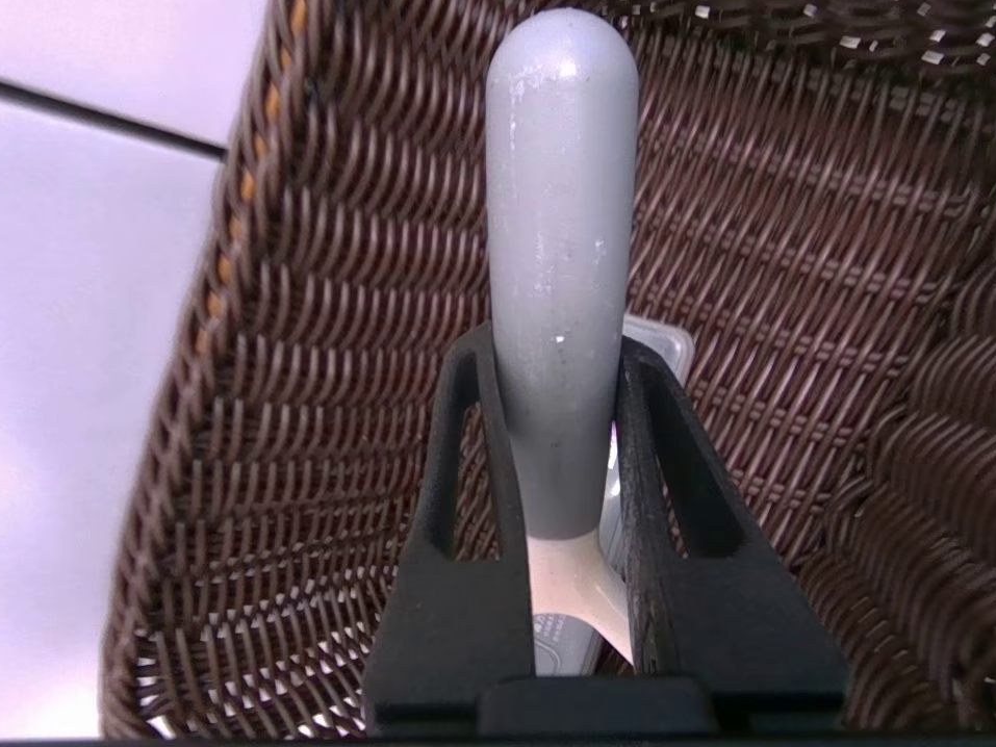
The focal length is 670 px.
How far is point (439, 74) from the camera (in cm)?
18.5
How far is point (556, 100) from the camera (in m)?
0.092
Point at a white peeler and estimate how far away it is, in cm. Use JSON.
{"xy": [560, 207], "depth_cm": 9.8}
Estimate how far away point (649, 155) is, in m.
0.212
